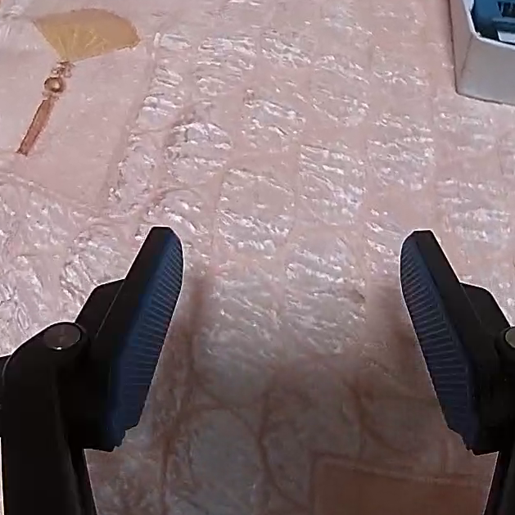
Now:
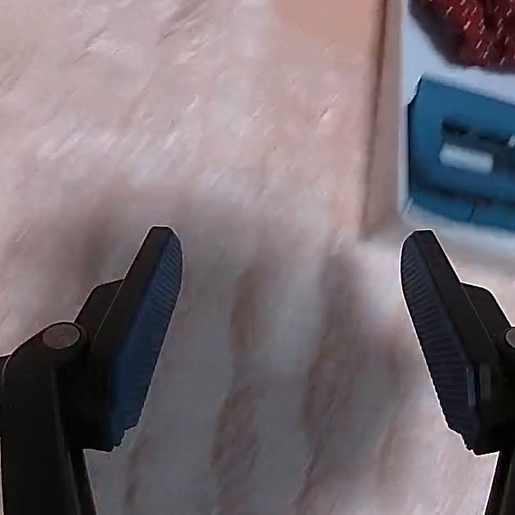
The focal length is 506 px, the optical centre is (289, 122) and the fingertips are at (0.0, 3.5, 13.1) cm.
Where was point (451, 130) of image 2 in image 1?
[505, 5]
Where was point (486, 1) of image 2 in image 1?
out of view
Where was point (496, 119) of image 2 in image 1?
out of view
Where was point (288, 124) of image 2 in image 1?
[383, 31]
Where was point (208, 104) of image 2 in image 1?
[320, 22]
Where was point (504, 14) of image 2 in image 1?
out of view
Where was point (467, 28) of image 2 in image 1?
out of view
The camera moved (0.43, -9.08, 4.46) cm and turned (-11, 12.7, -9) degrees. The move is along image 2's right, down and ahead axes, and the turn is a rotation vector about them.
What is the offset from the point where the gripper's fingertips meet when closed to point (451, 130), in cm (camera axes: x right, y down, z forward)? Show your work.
In image 1: (505, 5)
Lens distortion: significant, but it mostly cancels in the depth
Corrected for the turn = (505, 5) rotated by (11, -12.7, 9) degrees = (413, -64)
Disparity in y = -64 - 130 = -194 px
Pixels from centre = -64 - 122 = -186 px
Depth = (focal length × move down - pixels from centre × move ahead) / disparity = (506 × (-9.08) - (-186) × 4.46) / (-194) = (-4594.48 - (-829.56)) / (-194) = -3764.92 / (-194) = 19.4 cm
Right of the camera ≈ 6.5 cm
Down from the camera ≈ 0.3 cm
From the fingertips = (right, down, depth) - fingertips = (6.5, 0.3, 19.4) - (0.0, 3.5, 13.1) = (6.5, -3.2, 6.3) cm
Would the fingertips close on that exact spot? no
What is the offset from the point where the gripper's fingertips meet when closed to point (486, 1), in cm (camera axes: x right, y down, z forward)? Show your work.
In image 1: out of view, so can't triangulate
Depth ≈ 23.9 cm
Right of the camera ≈ 10.1 cm
Down from the camera ≈ -6.2 cm
From the fingertips = (right, down, depth) - fingertips = (10.1, -6.2, 23.9) - (0.0, 3.5, 13.1) = (10.1, -9.7, 10.8) cm
Would the fingertips close on that exact spot? no
